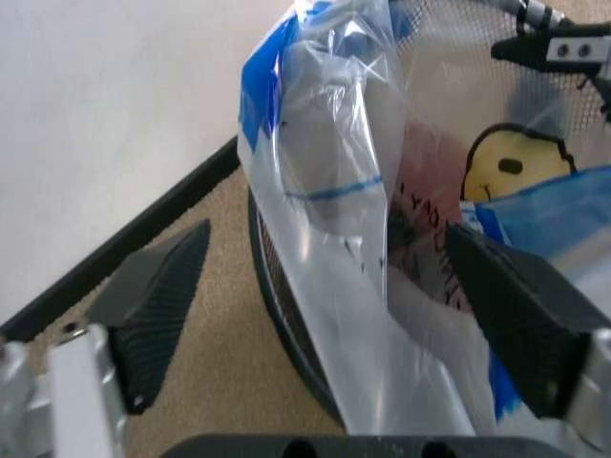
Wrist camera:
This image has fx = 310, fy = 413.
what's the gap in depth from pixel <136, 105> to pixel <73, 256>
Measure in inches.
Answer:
Around 2.5 in, I think.
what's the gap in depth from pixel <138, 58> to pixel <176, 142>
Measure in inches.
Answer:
Around 3.9 in, I think.
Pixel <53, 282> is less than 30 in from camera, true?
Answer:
yep
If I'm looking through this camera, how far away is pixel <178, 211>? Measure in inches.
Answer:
21.3 in, roughly.
